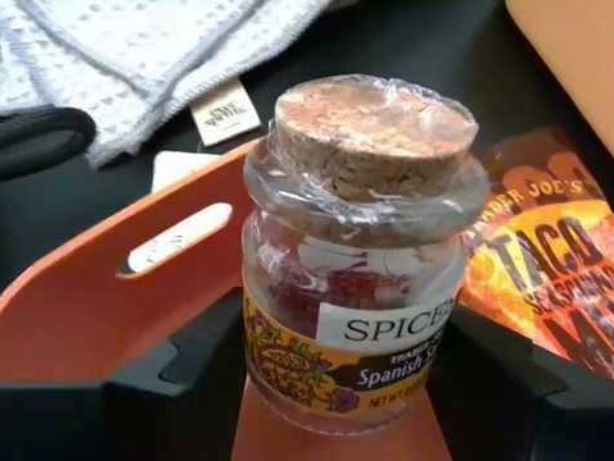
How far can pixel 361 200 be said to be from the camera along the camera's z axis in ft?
0.209

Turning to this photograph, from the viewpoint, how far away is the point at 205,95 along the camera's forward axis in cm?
17.4

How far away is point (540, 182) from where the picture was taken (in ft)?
0.514

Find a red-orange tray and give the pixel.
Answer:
[88, 301]

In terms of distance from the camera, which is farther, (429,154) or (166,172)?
(166,172)

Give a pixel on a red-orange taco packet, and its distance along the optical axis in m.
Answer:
(567,277), 0.140 m

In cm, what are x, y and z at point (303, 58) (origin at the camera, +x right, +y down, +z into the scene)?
(-0.2, -7.7, 18.6)

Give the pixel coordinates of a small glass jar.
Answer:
(353, 288)

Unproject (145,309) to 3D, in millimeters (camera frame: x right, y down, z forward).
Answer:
(-52, 25, 130)

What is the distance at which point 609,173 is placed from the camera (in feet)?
0.543

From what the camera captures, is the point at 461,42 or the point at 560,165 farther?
the point at 461,42

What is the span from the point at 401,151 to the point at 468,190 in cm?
1.4

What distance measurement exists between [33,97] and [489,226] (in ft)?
0.628

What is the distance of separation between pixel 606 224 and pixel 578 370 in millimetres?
105

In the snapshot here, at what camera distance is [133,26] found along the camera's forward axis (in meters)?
0.182

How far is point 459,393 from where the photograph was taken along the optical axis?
0.079 m

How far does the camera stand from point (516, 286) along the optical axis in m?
0.139

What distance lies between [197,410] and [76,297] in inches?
2.53

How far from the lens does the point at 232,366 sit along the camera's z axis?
79mm

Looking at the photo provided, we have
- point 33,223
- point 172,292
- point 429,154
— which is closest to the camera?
point 429,154
